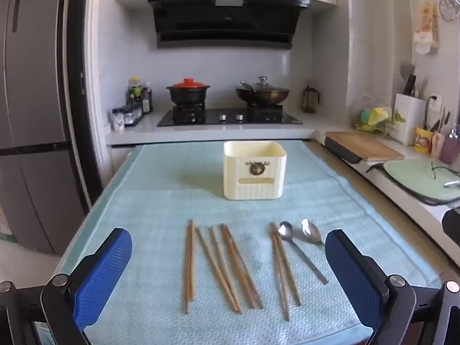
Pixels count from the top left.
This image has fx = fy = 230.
| the cream utensil holder at [252, 166] width, estimated | 155 millimeters. |
| sensor-to-stove at [194, 113] distance | 1228 millimeters. |
| farther of the cream utensil holder at [252, 166] and the wooden board | The wooden board. |
